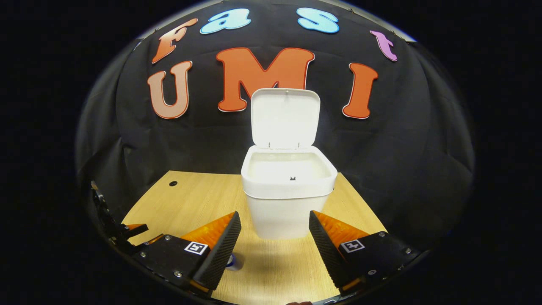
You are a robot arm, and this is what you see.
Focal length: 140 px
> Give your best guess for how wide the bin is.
To fit around the bin, the fingers should spread 20 centimetres.
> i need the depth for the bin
The camera is separated from the bin by 24 centimetres.
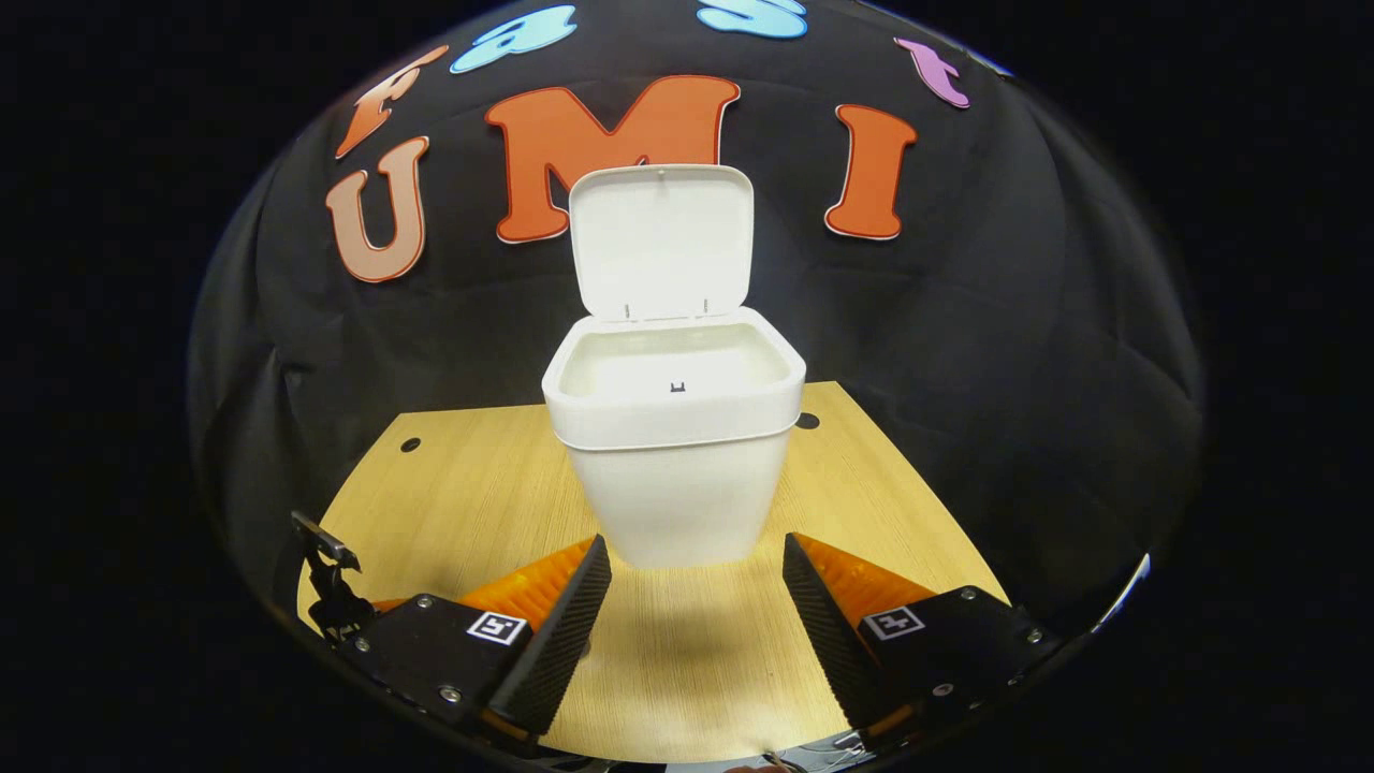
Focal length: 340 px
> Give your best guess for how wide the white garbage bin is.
To fit around the white garbage bin, the fingers should spread 20 centimetres.
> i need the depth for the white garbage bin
The camera is separated from the white garbage bin by 26 centimetres.
